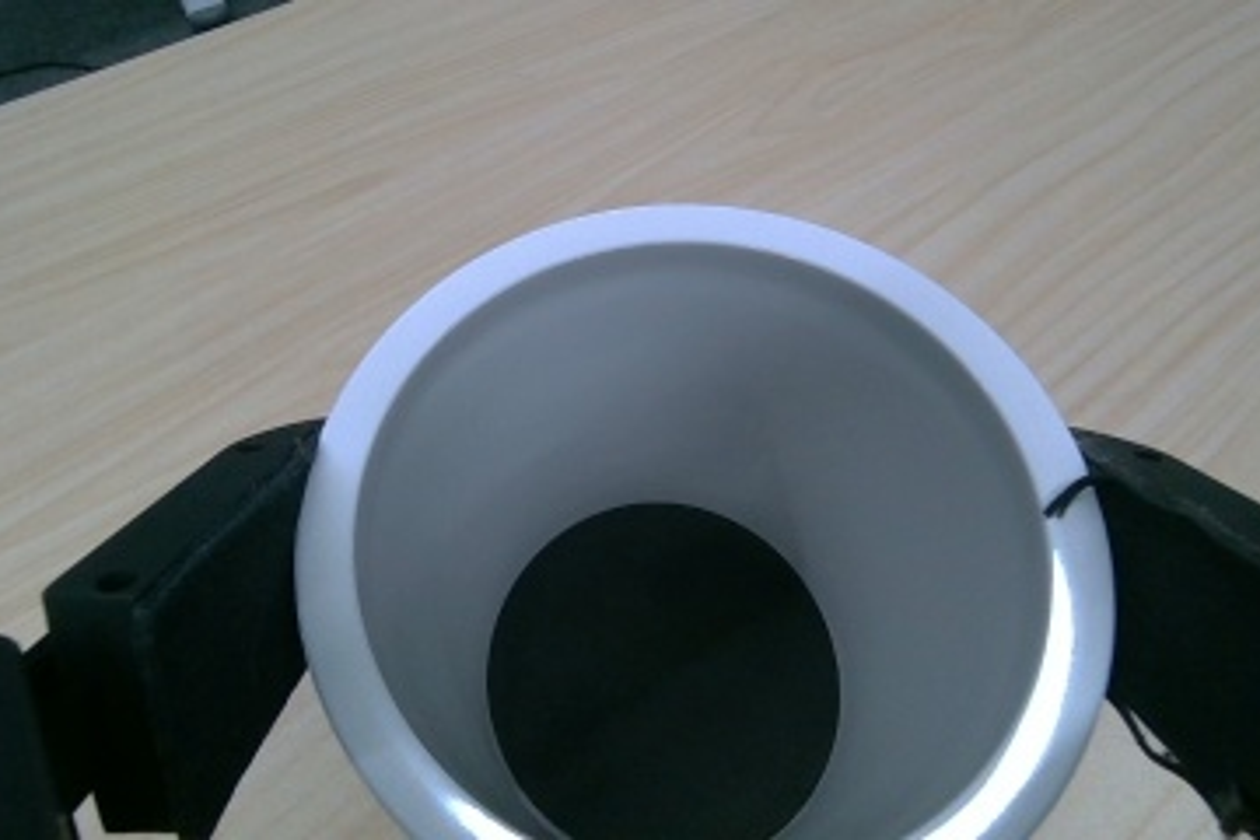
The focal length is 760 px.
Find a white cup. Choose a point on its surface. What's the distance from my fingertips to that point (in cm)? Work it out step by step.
Where the fingertips would meet: pixel (684, 470), depth ≈ 11.4 cm
White cup: pixel (698, 358), depth ≈ 11.0 cm
Forward = object depth − fingertip depth = 11.0 − 11.4 = -0.4 cm
Right of the fingertips ≈ 0.2 cm
Down from the fingertips ≈ -1.6 cm
Straight-line distance = √(forward² + right² + down²) = √((-0.4)² + 0.2² + (-1.6)²) = 1.7 cm
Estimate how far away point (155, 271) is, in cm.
22.8
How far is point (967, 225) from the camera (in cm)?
23.2
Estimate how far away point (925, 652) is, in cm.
9.7
